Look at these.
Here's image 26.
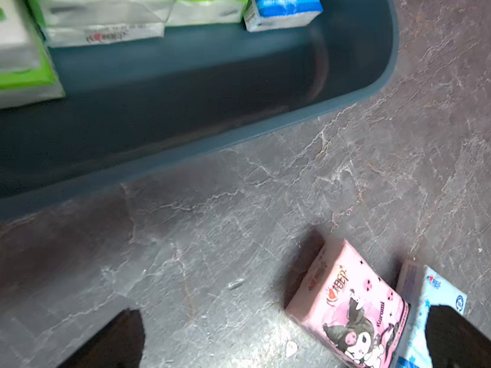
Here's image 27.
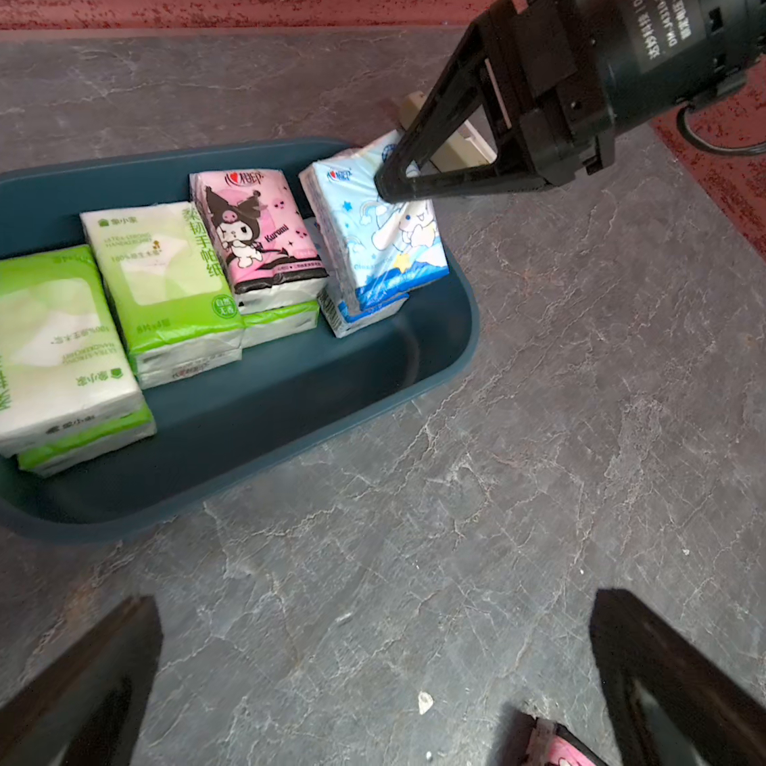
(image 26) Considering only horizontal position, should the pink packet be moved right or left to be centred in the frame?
left

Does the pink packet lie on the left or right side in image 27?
left

